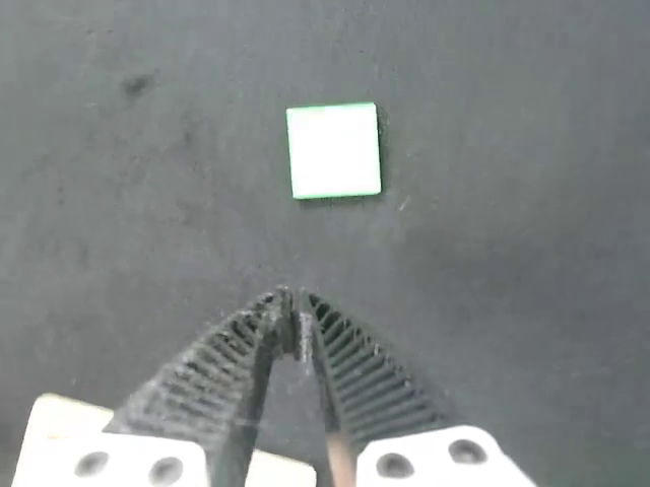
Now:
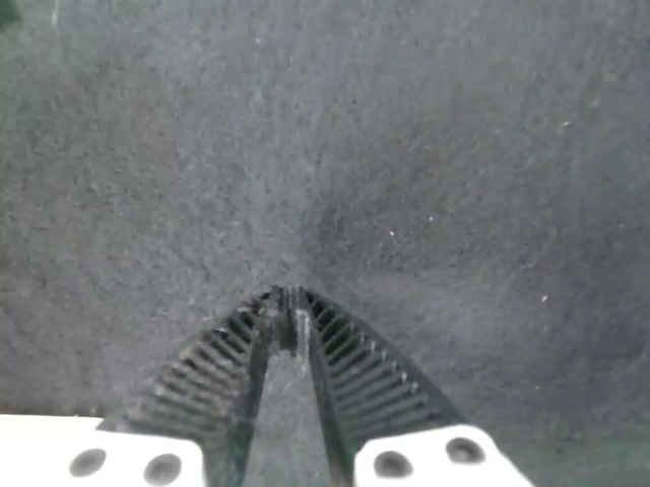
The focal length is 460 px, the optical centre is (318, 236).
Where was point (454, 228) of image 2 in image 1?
[583, 362]
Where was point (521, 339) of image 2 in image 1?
[609, 449]
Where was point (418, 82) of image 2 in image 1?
[580, 271]
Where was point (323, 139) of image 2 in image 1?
[520, 288]
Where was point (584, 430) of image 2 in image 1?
out of view
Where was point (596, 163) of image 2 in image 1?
out of view
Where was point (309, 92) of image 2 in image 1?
[520, 261]
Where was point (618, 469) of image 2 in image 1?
out of view
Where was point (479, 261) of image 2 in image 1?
[594, 387]
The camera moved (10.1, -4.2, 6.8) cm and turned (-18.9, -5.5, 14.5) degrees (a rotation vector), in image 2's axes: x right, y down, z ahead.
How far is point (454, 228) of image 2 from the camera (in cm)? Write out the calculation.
In image 1: (583, 362)
Lens distortion: small
With the camera's turn undone = (583, 362) rotated by (18.9, 5.5, -14.5) degrees = (647, 132)
Disparity in x = 647 - 454 = 193 px
Pixels from centre = 647 - 318 = 329 px
Depth = (focal length * move right - pixels from centre * move ahead) / disparity = (460 * 10.1 - 329 * 6.8) / 193 = (4646 - 2237.2) / 193 = 2408.8 / 193 = 12.5 cm
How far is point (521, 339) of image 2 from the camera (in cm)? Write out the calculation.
In image 1: (609, 449)
Lens distortion: small
With the camera's turn undone = (609, 449) rotated by (18.9, 5.5, -14.5) degrees = (678, 211)
Disparity in x = 678 - 521 = 157 px
Pixels from centre = 678 - 318 = 360 px
Depth = (focal length * move right - pixels from centre * move ahead) / disparity = (460 * 10.1 - 360 * 6.8) / 157 = (4646 - 2448) / 157 = 2198 / 157 = 14.0 cm
